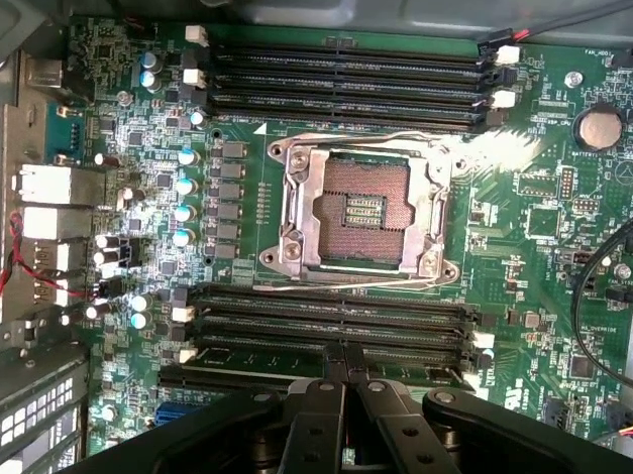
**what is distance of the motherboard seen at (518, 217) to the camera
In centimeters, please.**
~20.2 cm

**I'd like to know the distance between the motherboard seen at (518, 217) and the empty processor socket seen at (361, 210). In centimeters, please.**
~8.0 cm

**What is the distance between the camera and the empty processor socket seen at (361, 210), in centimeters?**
~20.3 cm

